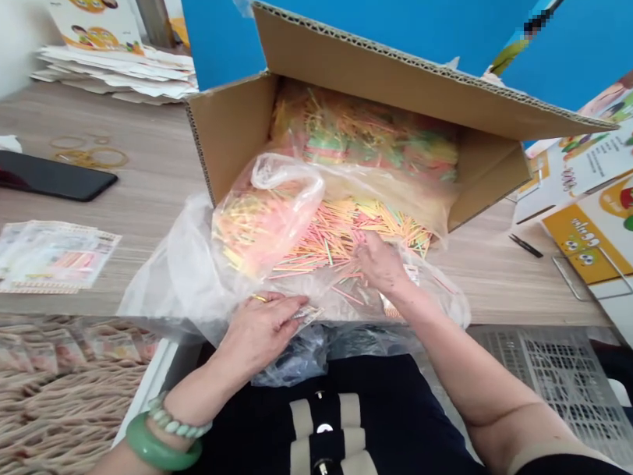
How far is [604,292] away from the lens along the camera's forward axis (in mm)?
470

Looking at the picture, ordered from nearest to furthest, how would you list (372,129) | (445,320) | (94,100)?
(445,320) → (372,129) → (94,100)

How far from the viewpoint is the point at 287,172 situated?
1.030 feet

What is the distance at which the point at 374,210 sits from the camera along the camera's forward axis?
462 millimetres

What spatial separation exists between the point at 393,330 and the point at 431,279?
0.475 ft

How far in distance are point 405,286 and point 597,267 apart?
23.60 inches

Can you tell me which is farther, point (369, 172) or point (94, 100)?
point (94, 100)

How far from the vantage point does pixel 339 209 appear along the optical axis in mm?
427

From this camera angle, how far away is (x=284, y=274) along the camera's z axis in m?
0.406

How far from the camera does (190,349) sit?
0.448 m

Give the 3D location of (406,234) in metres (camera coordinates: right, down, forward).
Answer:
(0.182, -0.008, 0.469)

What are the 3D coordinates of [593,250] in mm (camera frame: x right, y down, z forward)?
(694, 44, 501)

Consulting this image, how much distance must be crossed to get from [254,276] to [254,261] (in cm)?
2.8

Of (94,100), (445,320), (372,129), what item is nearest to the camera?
(445,320)

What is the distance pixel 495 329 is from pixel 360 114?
43.54 inches

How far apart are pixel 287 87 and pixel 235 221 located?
302 mm

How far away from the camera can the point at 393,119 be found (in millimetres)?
438

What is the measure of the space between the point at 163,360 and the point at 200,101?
1.572ft

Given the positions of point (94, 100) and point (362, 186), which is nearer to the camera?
point (362, 186)

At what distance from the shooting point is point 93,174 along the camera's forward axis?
46.0 cm

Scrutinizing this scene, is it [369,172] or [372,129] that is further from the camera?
[372,129]

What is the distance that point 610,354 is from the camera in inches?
35.24

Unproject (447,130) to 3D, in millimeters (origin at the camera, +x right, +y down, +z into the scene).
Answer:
(274, -299, 467)
